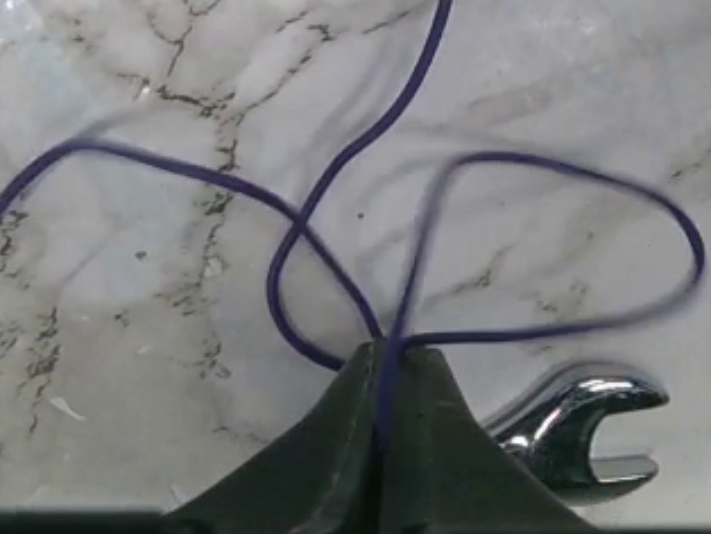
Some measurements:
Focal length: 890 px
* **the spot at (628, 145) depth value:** 146mm
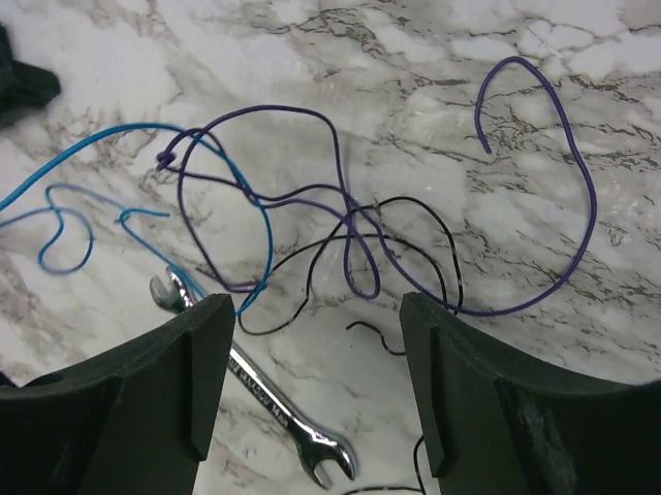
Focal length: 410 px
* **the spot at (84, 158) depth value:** 243mm
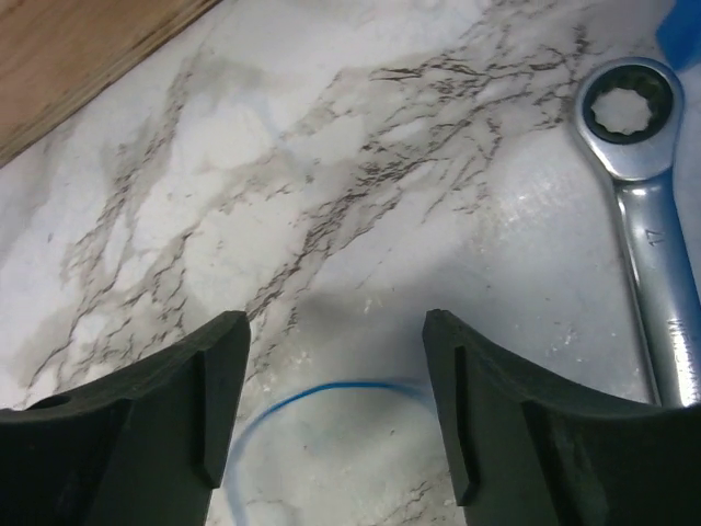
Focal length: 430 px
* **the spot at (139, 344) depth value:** 201mm
